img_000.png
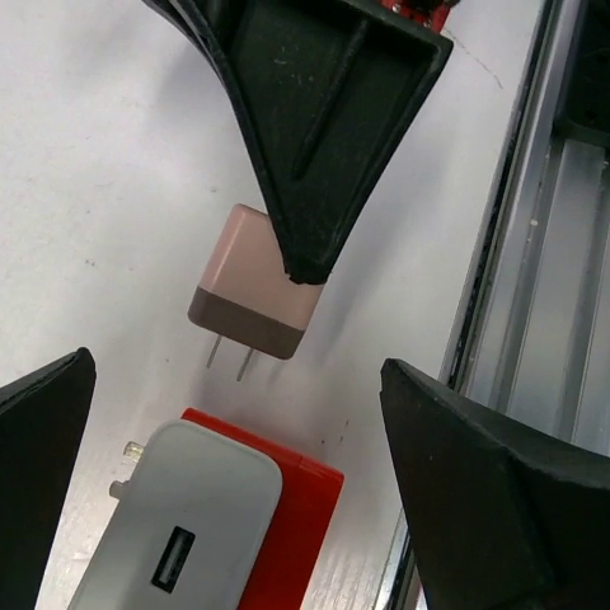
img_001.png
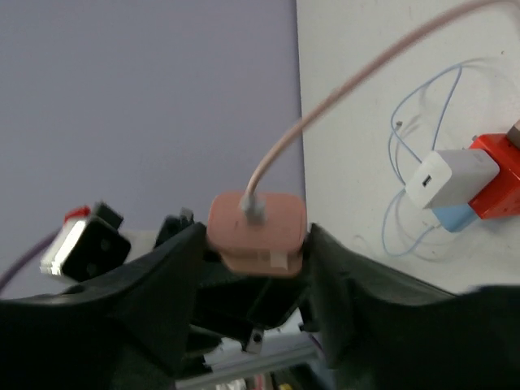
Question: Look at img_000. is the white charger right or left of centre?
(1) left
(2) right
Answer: 1

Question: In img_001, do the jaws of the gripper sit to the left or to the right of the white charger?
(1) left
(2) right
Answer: 1

